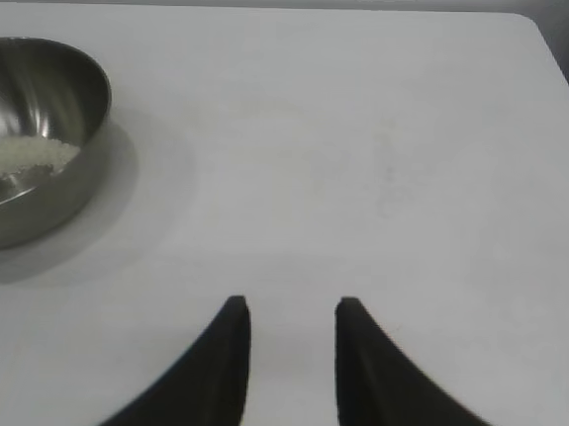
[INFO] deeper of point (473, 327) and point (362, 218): point (362, 218)
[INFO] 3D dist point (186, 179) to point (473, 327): 244 mm
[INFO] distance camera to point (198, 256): 372 mm
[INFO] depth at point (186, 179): 417 mm
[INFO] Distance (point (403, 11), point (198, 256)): 387 mm
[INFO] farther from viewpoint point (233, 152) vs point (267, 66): point (267, 66)
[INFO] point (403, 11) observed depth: 576 mm
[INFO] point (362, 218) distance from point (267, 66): 209 mm
